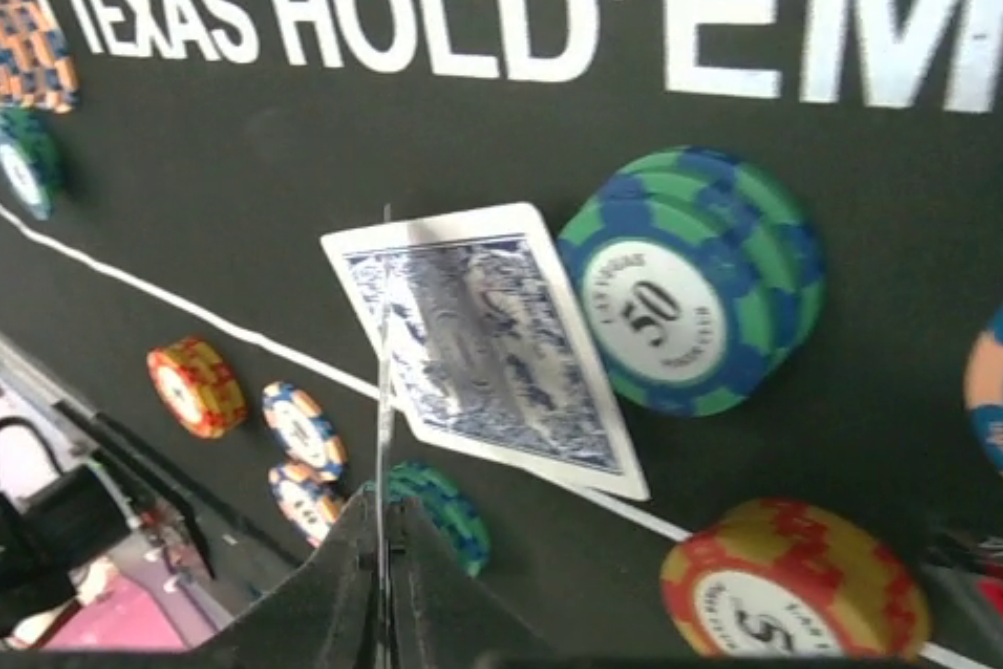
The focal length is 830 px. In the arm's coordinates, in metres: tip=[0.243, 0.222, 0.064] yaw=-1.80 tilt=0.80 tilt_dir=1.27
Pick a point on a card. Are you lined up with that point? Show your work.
Card: pixel (500, 376)
Spot straight below the gripper: (545, 387)
Gap right in the image: about -0.015 m
Gap up in the image: about -0.011 m
Image right, in the arm's axes = (cos(yaw), sin(yaw)) = (cos(-1.80), sin(-1.80)) = (-0.227, -0.974)
Image up, in the arm's axes = (-sin(yaw), cos(yaw)) = (0.974, -0.227)
Move = gap right * image right + gap up * image up = -0.015 * (-0.227, -0.974) + (-0.011) * (0.974, -0.227) = (-0.007, 0.017) m
Goal = tip + move = (0.243, 0.222) + (-0.007, 0.017) = (0.236, 0.239) m
Length of the move = sqrt((-0.007)^2 + 0.017^2) = 0.018 m
Lined up (within 0.02 m)? 0.018 < 0.02, so yes
